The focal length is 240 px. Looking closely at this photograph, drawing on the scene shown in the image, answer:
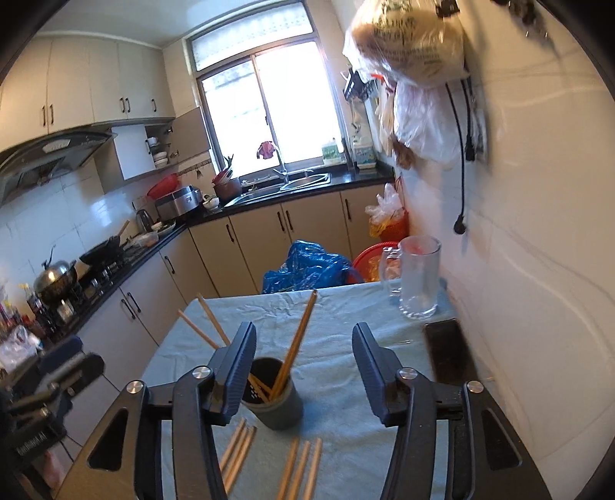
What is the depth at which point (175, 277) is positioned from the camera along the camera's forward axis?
4.531 ft

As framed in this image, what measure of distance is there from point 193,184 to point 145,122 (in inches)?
30.50

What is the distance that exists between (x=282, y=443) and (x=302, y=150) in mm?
1975

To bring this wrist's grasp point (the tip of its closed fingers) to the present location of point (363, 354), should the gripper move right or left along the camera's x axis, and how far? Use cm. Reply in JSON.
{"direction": "right", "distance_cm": 2.7}

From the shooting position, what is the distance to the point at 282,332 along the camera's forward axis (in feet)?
1.633

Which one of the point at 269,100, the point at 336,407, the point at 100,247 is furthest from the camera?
the point at 269,100

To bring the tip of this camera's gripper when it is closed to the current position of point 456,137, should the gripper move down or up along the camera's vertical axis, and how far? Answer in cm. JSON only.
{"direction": "up", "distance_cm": 34.1}

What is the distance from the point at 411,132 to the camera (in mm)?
482

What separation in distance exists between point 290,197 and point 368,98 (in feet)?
2.747

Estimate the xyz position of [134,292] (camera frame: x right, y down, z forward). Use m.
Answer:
(-0.902, 0.143, 1.022)

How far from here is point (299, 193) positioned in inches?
54.18

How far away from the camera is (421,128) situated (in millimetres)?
464

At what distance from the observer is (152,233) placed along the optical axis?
4.324 feet

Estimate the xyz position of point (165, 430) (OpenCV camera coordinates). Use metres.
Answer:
(-0.256, 0.306, 0.302)

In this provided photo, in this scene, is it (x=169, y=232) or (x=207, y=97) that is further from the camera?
(x=207, y=97)

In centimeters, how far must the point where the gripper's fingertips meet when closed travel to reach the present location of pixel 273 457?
27.9

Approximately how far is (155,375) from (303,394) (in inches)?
14.09

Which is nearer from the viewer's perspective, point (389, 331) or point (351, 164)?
point (389, 331)

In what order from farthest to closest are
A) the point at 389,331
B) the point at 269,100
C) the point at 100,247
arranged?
1. the point at 269,100
2. the point at 100,247
3. the point at 389,331

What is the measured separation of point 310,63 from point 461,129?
1.737 m

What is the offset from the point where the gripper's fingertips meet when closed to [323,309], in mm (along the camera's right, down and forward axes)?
(45, 62, 404)

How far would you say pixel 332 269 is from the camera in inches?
30.59

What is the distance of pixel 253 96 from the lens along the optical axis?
1.622 metres

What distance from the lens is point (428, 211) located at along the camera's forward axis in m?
0.818

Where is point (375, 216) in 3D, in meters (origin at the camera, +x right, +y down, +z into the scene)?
(0.372, -0.254, 1.161)

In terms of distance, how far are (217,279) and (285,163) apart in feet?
3.659
